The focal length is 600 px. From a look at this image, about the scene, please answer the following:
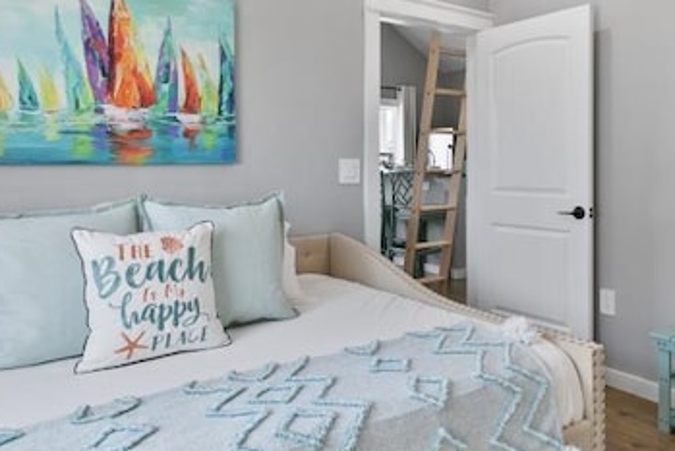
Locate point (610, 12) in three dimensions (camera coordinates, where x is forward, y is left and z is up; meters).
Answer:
(2.82, -1.37, 1.07)

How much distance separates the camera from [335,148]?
293cm

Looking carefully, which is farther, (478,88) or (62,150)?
(478,88)

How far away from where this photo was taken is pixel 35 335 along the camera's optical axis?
1663 mm

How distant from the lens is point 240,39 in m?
2.62

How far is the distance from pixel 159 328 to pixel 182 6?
1394mm

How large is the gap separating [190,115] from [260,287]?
35.1 inches

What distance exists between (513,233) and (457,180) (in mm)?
1177

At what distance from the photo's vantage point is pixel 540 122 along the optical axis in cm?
303

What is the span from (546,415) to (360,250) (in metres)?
1.32

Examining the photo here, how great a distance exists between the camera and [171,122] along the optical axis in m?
2.47

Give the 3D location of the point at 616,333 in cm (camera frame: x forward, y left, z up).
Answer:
(294, -140, -54)

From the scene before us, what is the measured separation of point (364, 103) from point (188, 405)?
1.99 meters

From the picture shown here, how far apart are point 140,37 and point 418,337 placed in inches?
62.2

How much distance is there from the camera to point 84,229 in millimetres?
1787

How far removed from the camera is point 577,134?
112 inches

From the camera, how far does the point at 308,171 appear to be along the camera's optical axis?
9.39 feet

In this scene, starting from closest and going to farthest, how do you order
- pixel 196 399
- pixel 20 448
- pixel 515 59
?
pixel 20 448, pixel 196 399, pixel 515 59

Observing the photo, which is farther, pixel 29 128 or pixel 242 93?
pixel 242 93

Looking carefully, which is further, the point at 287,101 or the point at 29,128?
the point at 287,101

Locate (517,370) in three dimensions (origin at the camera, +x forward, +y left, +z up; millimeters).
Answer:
(1536, -467, -370)

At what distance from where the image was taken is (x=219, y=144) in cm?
259

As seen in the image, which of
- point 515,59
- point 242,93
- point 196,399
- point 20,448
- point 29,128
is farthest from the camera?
point 515,59
